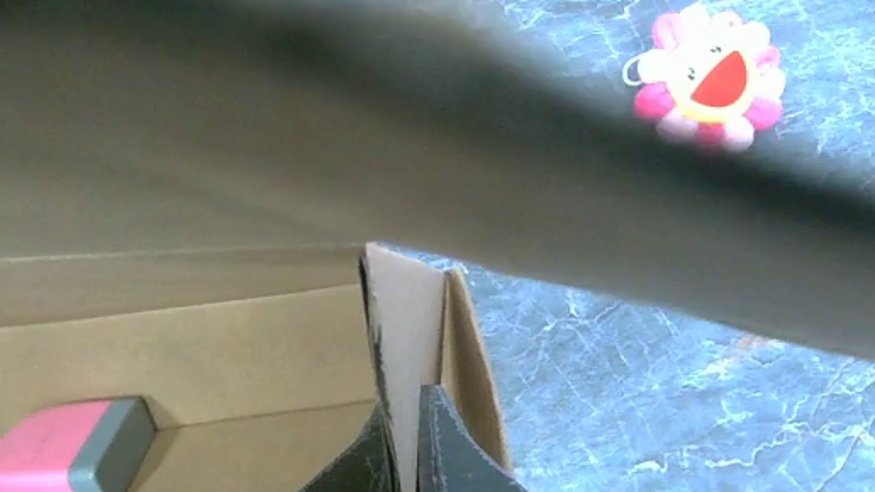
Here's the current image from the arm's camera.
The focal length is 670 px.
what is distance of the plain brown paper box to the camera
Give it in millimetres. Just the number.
235
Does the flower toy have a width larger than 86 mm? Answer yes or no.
No.
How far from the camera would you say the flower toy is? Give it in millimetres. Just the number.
286
